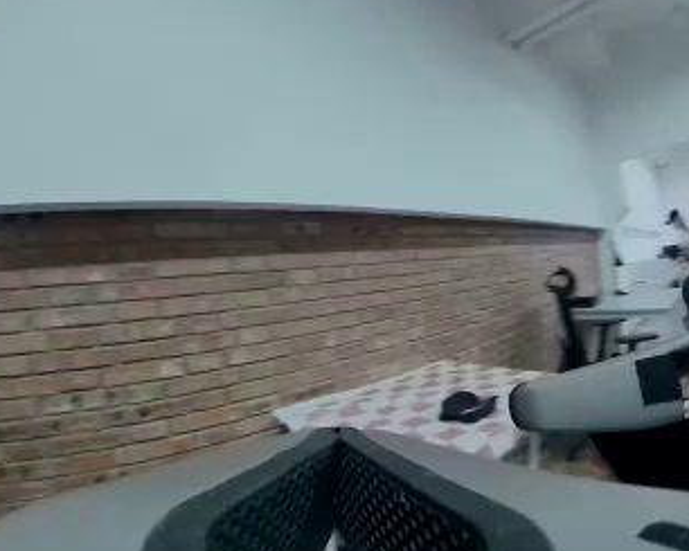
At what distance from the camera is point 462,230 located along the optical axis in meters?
2.09

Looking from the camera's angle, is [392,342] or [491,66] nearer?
[392,342]

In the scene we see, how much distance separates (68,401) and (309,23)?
1597 mm

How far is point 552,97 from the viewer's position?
3.12 metres

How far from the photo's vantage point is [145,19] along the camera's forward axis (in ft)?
2.56

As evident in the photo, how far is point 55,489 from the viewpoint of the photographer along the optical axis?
0.66 metres

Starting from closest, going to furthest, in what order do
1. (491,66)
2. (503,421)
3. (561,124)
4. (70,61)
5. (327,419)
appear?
(70,61) < (503,421) < (327,419) < (491,66) < (561,124)

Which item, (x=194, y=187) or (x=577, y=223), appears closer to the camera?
(x=194, y=187)

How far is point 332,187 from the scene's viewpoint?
1221 mm

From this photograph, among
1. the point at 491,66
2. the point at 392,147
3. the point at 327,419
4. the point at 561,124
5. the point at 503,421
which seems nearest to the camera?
the point at 503,421

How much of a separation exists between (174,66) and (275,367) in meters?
1.04

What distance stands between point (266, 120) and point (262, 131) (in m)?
0.05

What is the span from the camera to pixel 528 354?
2.68m

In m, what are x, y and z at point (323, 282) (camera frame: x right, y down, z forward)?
(-0.084, 0.027, 1.332)

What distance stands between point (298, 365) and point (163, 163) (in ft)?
2.67

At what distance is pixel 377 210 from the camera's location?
1.38 m

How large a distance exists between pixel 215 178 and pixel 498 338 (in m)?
2.15

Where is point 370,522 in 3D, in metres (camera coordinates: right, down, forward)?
(0.008, 0.074, 0.089)

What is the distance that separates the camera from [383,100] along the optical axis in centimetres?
147.9

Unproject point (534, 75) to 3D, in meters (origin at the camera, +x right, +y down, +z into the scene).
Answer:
(1.863, -1.925, 2.765)

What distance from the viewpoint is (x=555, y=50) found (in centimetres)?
253.4

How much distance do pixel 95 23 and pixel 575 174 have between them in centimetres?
404.9
